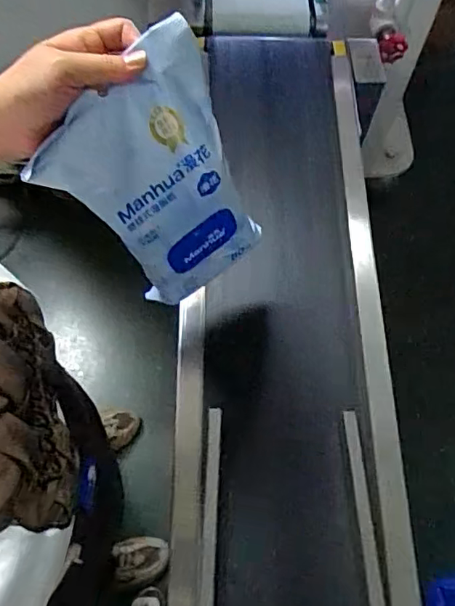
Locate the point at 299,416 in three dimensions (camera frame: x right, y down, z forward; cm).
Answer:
(8.5, 13.3, 63.9)

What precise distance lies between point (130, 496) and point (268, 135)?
3.064 feet

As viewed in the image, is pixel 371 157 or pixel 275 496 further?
pixel 371 157

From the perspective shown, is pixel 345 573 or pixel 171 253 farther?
pixel 345 573

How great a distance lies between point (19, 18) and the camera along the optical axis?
101.0 centimetres

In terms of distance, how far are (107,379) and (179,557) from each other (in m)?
0.913

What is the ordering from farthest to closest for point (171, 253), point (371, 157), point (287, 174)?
point (371, 157), point (287, 174), point (171, 253)

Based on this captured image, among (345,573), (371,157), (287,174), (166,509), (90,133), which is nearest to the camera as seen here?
(90,133)

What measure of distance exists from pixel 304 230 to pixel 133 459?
864mm

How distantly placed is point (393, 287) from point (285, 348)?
214.4 centimetres

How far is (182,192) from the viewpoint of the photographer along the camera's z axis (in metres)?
0.431

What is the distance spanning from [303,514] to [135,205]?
1.295ft

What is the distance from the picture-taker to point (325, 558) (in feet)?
1.922

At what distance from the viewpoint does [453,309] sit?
8.748 feet

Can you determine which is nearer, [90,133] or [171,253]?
[90,133]

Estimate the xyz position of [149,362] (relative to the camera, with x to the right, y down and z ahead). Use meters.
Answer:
(-0.210, 0.160, 1.468)

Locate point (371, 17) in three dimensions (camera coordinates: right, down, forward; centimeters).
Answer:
(27.7, -55.1, 102.2)

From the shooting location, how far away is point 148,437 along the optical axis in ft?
4.685

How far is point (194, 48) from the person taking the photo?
376 mm

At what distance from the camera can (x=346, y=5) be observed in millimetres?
993

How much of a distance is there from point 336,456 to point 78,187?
412mm

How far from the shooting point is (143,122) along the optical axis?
0.391m

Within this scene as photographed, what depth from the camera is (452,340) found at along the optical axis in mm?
2709
